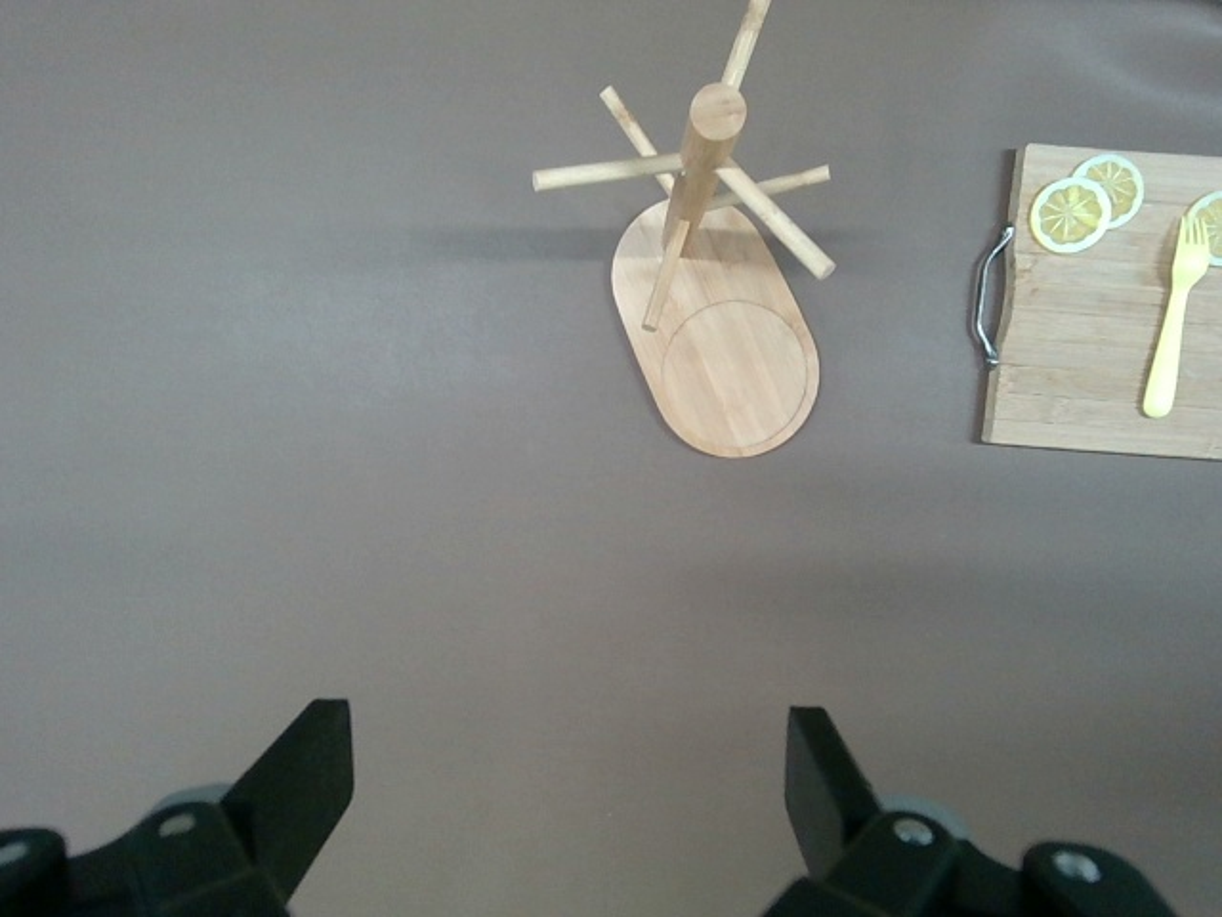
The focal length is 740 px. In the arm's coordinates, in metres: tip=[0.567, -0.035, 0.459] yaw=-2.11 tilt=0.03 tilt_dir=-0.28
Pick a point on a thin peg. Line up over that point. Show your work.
Thin peg: at (795, 239)
Where the gripper would land: (609, 506)
Error right in the picture ≈ 0.094 m
Error up in the picture ≈ 0.153 m
Picture right, in the arm's axes = (cos(yaw), sin(yaw)) = (cos(-2.11), sin(-2.11)) = (-0.513, -0.858)
Picture up, in the arm's axes = (-sin(yaw), cos(yaw)) = (0.858, -0.513)
Move = error right × picture right + error up × picture up = 0.094 × (-0.513, -0.858) + 0.153 × (0.858, -0.513) = (0.083, -0.159) m
Target = tip + move = (0.567, -0.035) + (0.083, -0.159) = (0.650, -0.194) m
Distance to move = √(0.083² + (-0.159)²) = 0.179 m
Lined up before moving (within 0.02 m)? 0.179 ≥ 0.02, so no
